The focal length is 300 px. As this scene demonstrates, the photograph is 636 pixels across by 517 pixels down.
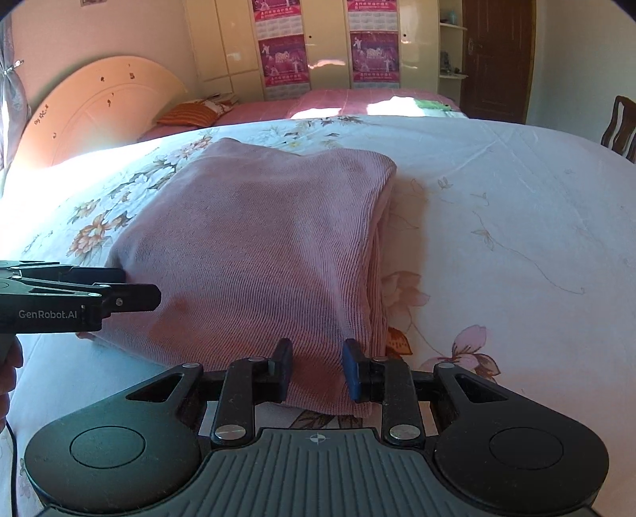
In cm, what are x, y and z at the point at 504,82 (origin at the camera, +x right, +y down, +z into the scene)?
(194.7, -201.5, 216.1)

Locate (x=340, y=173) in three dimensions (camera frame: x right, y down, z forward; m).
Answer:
(0.021, -0.097, 0.273)

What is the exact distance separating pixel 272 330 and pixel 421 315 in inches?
4.07

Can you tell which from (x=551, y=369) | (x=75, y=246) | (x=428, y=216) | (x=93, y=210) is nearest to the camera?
(x=551, y=369)

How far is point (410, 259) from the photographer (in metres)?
0.231

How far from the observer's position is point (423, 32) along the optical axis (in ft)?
5.609

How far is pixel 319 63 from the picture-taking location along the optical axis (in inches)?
80.13

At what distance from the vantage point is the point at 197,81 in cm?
210.6

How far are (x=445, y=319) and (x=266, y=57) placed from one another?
8.791ft

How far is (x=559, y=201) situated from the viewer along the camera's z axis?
26.3cm

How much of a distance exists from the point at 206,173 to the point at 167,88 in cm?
218.9

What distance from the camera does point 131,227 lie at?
0.232 meters

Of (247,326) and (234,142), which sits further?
(234,142)

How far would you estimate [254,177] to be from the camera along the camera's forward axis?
0.283 meters

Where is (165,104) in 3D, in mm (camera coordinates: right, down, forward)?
(-1137, -1271, 1735)

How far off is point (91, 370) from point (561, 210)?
494 mm

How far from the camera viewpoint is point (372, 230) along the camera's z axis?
18.4cm

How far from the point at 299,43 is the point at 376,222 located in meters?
2.554

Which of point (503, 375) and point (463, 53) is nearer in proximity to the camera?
point (503, 375)

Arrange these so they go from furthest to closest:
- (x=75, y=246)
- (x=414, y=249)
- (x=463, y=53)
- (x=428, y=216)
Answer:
(x=463, y=53) → (x=75, y=246) → (x=428, y=216) → (x=414, y=249)

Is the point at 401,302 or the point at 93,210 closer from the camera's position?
the point at 401,302

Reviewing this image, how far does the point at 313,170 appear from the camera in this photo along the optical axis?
11.20 inches

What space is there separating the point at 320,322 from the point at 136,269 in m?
0.162
